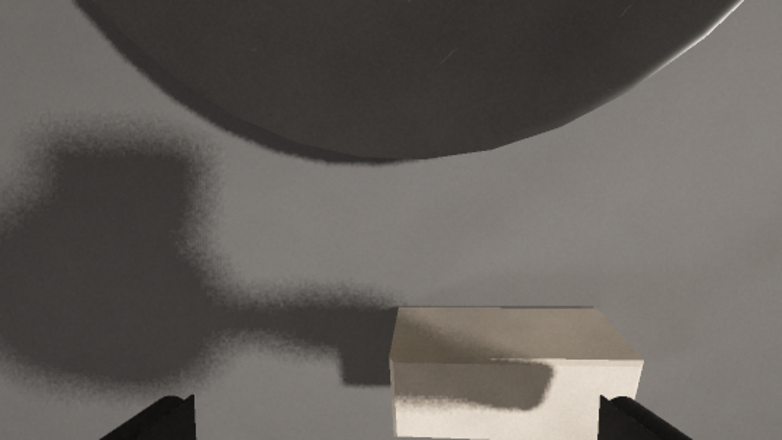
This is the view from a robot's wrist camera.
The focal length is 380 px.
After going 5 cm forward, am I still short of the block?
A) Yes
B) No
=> B)
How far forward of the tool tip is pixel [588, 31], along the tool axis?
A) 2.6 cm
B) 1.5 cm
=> B)
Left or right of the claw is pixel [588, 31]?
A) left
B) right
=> B)
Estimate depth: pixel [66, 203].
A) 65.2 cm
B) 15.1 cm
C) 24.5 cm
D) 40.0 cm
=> B)
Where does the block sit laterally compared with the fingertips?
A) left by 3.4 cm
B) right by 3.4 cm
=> B)
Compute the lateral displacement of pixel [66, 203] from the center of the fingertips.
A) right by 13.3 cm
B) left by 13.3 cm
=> B)
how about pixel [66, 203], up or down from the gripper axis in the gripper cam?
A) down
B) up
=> B)
